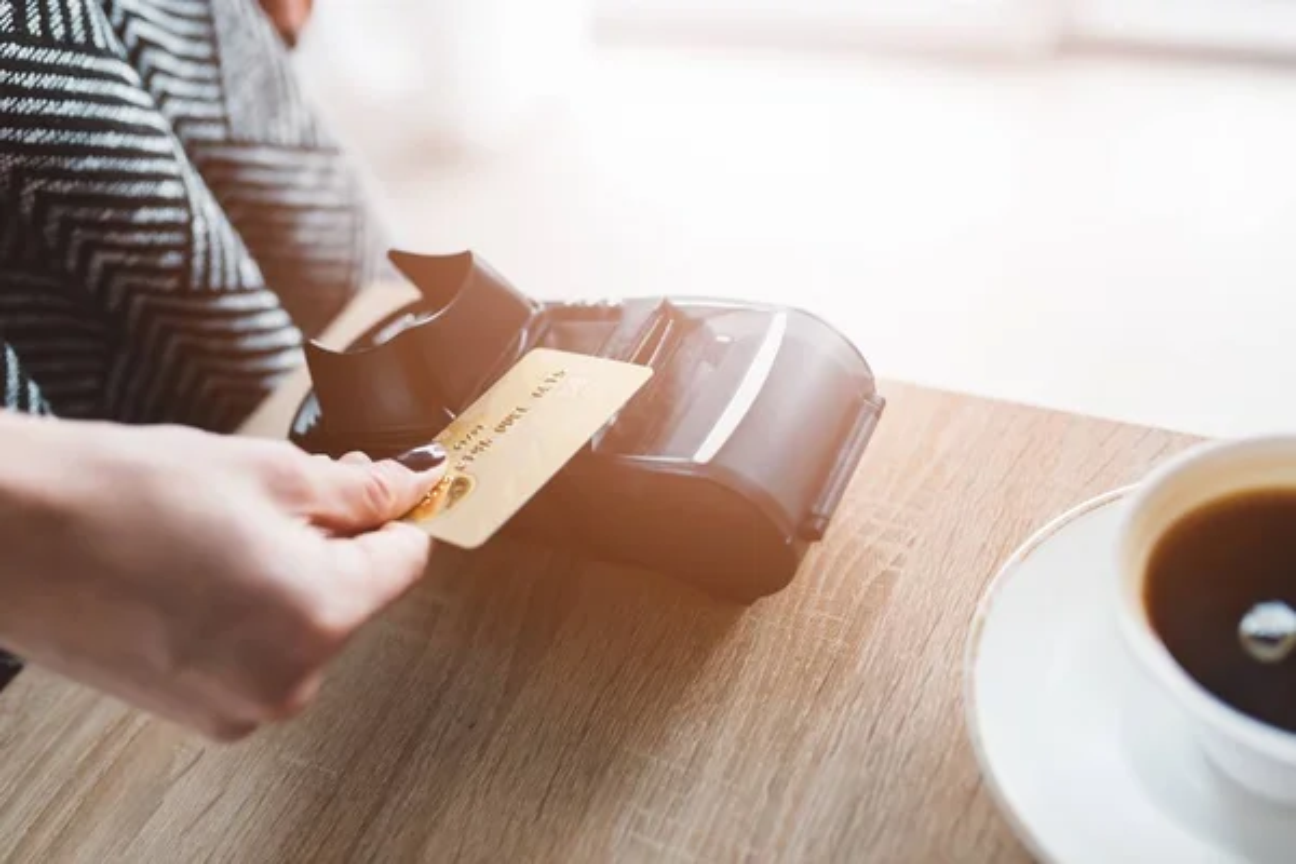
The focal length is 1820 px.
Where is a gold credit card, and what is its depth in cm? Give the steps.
Position in the image: (521, 439)
Endpoints: (424, 530), (618, 361)
Size in the image = √((618 - 424)² + (530 - 361)²) = 257 px
Physical size ≈ 7.9 cm
Depth = focal length · physical size / size in the image = 1820 · 7.9 / 257 = 55.9 cm
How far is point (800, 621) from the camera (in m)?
0.566
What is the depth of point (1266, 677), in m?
0.461
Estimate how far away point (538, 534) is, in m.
0.601
